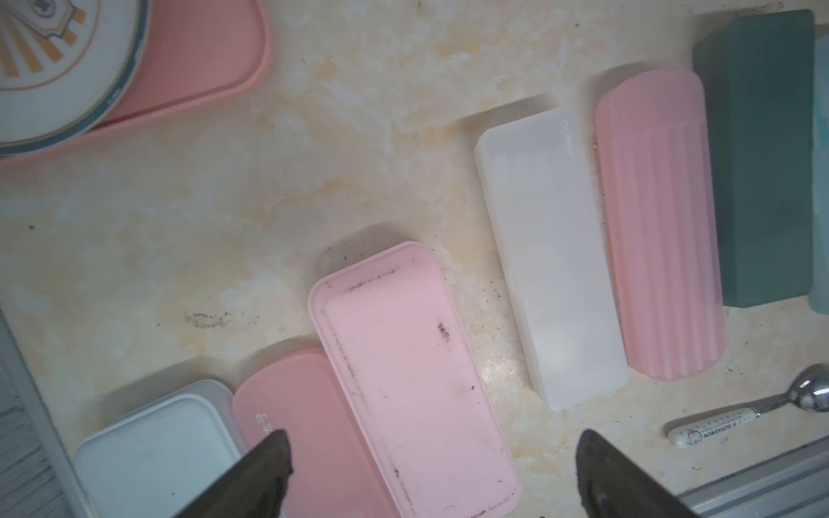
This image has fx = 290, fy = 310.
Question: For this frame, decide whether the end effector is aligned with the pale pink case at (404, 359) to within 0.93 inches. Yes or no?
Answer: no

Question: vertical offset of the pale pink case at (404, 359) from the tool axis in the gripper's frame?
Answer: 4.9 centimeters down

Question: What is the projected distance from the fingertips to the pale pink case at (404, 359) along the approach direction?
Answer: roughly 8.7 centimeters

